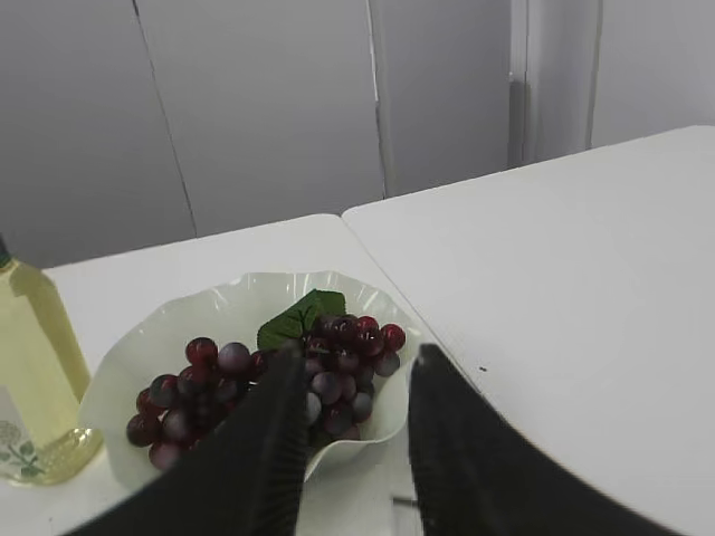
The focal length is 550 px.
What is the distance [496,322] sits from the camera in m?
0.473

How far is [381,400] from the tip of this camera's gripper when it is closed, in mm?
240

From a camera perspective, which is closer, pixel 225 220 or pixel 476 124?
pixel 225 220

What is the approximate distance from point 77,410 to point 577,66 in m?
1.130

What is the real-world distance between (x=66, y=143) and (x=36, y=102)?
86mm

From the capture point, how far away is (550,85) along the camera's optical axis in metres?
1.290

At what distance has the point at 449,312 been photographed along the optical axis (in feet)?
1.619

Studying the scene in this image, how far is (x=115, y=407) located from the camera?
351 mm

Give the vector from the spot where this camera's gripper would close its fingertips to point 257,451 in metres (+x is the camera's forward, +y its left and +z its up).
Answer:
(-0.043, 0.013, -0.003)

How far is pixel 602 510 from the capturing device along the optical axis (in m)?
0.063

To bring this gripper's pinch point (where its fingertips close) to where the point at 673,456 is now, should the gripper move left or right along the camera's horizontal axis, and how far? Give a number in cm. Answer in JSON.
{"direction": "right", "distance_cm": 19.3}

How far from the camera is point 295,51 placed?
1.067 m

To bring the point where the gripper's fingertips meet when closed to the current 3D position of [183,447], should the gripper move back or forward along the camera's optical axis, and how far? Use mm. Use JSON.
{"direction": "forward", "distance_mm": 196}

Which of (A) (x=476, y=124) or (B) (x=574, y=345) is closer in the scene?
(B) (x=574, y=345)

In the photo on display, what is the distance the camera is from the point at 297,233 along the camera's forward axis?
2.166 ft

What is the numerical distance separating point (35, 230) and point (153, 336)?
2.791 feet

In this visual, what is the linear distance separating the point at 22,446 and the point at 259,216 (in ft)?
2.899

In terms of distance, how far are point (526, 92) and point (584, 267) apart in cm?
99.2

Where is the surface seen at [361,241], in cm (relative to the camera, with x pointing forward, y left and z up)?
(63.4, -0.2, 0.6)

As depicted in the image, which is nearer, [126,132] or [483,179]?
[483,179]

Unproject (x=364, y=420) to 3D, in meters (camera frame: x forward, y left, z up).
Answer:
(0.349, -0.003, -0.111)

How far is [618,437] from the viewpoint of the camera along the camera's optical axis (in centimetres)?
35.5

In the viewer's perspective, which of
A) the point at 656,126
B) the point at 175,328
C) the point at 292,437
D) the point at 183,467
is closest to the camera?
the point at 183,467

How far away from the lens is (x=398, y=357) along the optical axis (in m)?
0.373

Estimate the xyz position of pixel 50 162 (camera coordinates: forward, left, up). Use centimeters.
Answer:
(105.7, 59.1, 16.1)

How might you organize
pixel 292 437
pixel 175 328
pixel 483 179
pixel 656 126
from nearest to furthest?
pixel 292 437
pixel 175 328
pixel 483 179
pixel 656 126

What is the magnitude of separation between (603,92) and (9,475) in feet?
3.643
